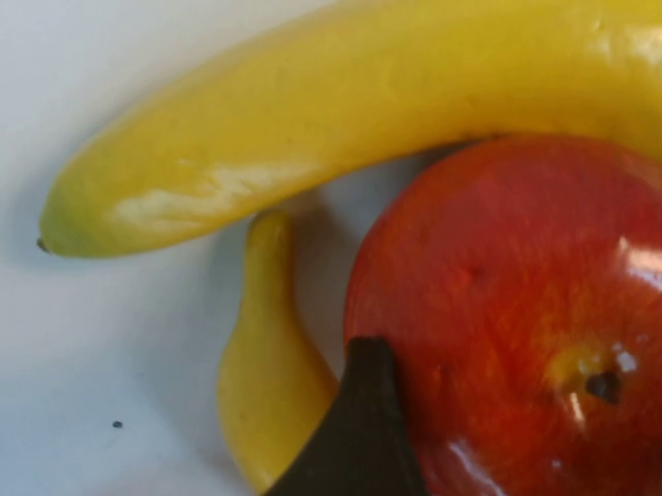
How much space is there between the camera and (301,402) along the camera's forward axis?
16.1 cm

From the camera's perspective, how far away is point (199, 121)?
14.0 cm

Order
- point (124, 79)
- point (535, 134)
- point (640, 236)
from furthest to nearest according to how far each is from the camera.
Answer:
point (124, 79) > point (535, 134) > point (640, 236)

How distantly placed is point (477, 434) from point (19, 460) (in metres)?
0.16

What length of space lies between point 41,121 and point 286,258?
78mm

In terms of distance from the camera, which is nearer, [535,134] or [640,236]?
[640,236]

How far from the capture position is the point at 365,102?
134 millimetres

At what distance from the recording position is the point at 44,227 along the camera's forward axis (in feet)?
0.53

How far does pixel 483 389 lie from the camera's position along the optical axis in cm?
10.3

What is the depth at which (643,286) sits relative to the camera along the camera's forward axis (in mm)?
100

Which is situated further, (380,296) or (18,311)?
(18,311)

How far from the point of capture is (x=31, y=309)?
0.618 feet

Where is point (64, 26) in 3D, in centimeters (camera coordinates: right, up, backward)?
(-7.0, 6.1, -16.7)

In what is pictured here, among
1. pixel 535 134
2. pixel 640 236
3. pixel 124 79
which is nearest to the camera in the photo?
pixel 640 236

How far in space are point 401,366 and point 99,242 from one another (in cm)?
8.7

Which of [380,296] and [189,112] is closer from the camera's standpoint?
[380,296]

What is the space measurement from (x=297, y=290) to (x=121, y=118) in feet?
0.22

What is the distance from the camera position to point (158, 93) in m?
0.15

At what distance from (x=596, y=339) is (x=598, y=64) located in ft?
0.19

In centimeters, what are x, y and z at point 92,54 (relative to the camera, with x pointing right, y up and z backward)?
(-6.3, 5.4, -16.9)

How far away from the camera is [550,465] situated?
4.07 inches

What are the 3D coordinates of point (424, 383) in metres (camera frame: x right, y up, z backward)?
(0.017, -0.022, -0.106)

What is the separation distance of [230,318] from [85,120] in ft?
0.22
